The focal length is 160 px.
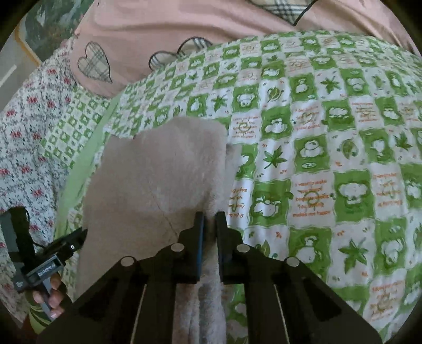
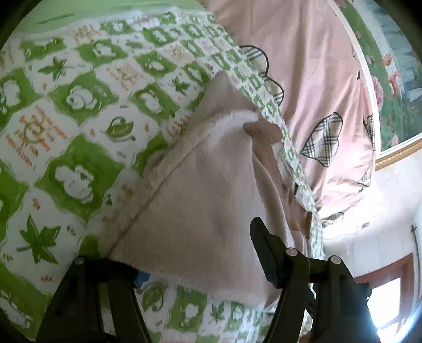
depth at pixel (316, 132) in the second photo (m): 0.434
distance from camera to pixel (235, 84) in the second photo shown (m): 0.261
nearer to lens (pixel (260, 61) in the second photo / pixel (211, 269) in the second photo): pixel (211, 269) in the second photo
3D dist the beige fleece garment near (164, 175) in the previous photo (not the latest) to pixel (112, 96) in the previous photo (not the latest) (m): 0.619
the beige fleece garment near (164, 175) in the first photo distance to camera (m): 0.152
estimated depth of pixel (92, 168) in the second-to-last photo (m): 0.376
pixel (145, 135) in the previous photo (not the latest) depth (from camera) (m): 0.192
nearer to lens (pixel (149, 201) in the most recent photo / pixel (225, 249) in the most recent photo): pixel (149, 201) in the most recent photo
